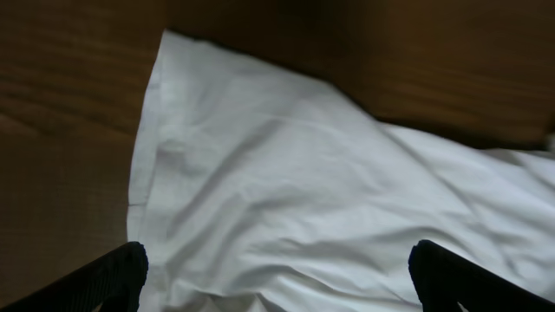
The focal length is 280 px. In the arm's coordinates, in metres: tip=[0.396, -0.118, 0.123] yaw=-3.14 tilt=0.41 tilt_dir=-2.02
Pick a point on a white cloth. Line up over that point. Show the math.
White cloth: pixel (303, 174)
Where the gripper would land: (246, 184)
Offset right in the image ≈ 0.046 m
Offset up in the image ≈ 0.008 m
Image right, in the arm's axes = (cos(yaw), sin(yaw)) = (cos(-3.14), sin(-3.14)) = (-1.000, -0.002)
Image up, in the arm's axes = (-sin(yaw), cos(yaw)) = (0.002, -1.000)
Move = offset right × image right + offset up × image up = 0.046 × (-1.000, -0.002) + 0.008 × (0.002, -1.000) = (-0.046, -0.008) m
Goal = tip + move = (0.396, -0.118) + (-0.046, -0.008) = (0.350, -0.126) m
Length of the move = √((-0.046)² + (-0.008)²) = 0.047 m
Lined up already (within 0.02 m)? 0.047 ≥ 0.02, so no
